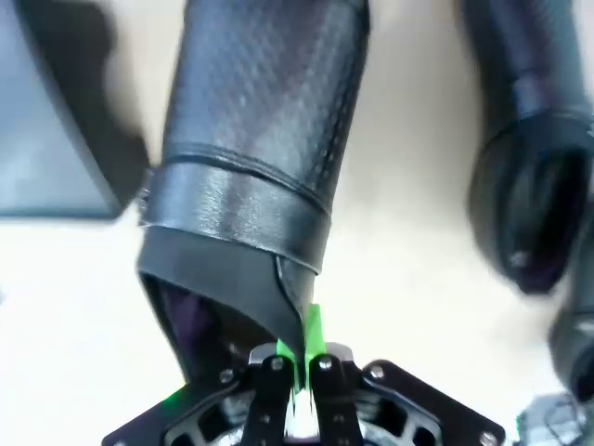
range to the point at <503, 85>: 13.9 cm
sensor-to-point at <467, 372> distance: 36.8 cm
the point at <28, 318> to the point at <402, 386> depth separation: 44.5 cm
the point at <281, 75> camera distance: 9.9 cm
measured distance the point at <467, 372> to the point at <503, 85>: 36.1 cm
